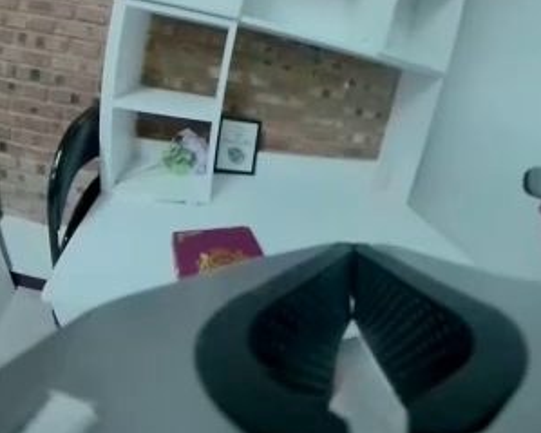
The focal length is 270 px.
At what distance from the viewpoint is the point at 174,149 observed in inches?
32.93

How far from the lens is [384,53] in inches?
24.47

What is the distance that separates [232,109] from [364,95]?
21.42 inches

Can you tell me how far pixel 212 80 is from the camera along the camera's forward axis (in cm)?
89.1

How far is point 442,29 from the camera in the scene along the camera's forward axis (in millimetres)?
645

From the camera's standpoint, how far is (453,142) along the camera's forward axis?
1009 millimetres

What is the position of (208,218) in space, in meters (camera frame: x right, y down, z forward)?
(-0.160, 0.008, 0.757)

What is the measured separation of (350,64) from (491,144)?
673 millimetres

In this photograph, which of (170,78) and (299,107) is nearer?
(170,78)

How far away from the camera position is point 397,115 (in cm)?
96.2

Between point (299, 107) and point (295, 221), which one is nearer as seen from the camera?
point (295, 221)

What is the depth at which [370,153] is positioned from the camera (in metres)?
1.168

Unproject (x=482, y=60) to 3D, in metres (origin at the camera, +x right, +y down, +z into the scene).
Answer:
(0.880, -0.604, 0.782)

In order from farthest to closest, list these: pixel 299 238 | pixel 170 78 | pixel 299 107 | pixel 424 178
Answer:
pixel 424 178 > pixel 299 107 > pixel 170 78 > pixel 299 238

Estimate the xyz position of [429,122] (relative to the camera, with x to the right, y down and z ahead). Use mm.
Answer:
(551, -304, 805)

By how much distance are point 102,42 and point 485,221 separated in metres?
1.560

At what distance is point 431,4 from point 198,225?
107.2 centimetres

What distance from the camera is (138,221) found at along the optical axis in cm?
69.0

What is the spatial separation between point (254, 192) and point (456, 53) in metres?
1.103

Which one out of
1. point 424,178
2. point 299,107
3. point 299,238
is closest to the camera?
point 299,238

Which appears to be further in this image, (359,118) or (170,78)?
(359,118)

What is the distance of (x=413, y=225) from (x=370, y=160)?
0.441 metres

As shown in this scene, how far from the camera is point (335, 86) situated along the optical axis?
0.963m
